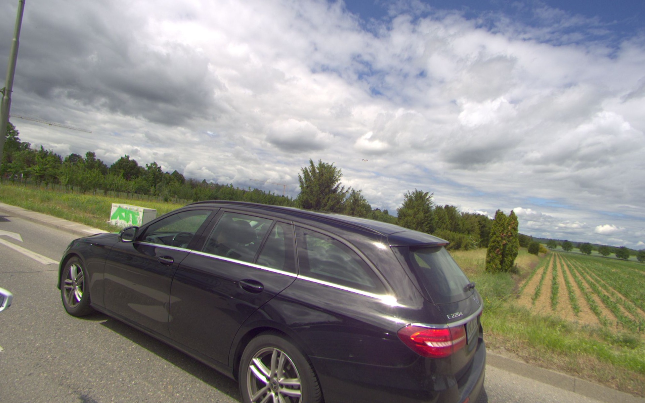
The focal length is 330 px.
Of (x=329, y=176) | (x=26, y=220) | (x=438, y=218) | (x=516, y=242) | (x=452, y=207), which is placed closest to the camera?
(x=26, y=220)

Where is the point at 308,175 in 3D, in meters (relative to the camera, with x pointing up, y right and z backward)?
(1.87, -0.84, -18.50)

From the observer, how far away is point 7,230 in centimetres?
850

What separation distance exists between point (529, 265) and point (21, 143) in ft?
281

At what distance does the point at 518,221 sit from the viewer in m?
19.9

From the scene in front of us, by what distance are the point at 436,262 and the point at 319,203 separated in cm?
1635

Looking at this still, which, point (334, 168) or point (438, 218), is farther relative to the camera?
point (438, 218)

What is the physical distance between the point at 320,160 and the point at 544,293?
1474 cm

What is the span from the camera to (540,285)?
68.1 feet

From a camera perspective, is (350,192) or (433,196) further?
(433,196)

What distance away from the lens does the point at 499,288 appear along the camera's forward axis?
14.0 m

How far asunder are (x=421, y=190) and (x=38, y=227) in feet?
96.0

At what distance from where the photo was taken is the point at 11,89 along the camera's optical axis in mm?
17056

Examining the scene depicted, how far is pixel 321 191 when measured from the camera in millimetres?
18972

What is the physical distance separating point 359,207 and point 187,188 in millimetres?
61564

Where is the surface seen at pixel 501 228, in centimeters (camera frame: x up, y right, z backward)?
(-104, 1053, -1969)

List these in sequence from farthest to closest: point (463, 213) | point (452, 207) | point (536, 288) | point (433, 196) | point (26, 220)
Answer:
1. point (463, 213)
2. point (452, 207)
3. point (433, 196)
4. point (536, 288)
5. point (26, 220)

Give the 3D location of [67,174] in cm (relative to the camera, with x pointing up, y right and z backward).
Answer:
(528, -3860, -4983)

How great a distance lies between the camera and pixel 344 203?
1975 centimetres

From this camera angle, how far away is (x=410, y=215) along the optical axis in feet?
98.1

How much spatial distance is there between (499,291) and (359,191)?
10.8 meters

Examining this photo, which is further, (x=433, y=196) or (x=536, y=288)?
(x=433, y=196)

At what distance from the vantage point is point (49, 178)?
56.9 meters
